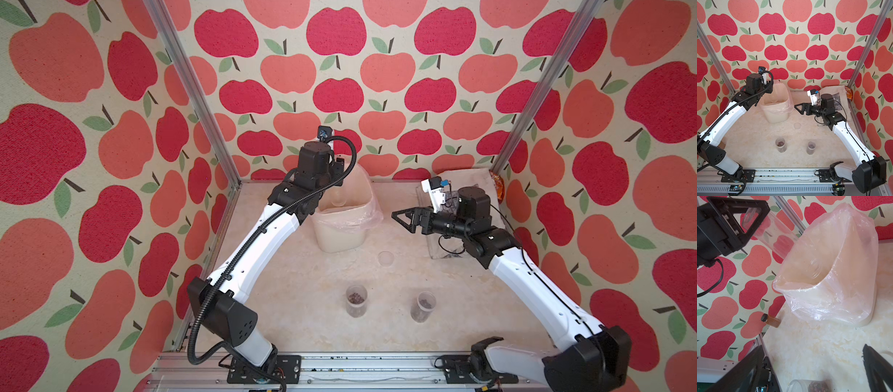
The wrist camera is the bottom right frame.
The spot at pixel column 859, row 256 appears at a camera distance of 19.8 cm.
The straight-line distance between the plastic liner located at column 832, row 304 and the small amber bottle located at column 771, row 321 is 53.9 cm.
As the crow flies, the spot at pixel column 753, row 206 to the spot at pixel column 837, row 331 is 40.4 cm.
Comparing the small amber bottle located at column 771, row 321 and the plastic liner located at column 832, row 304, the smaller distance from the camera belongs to the plastic liner.
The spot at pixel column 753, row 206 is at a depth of 16.5 cm.
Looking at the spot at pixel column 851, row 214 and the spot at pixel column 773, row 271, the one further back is the spot at pixel column 773, row 271.
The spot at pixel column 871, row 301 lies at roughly 18.8 cm from the camera.
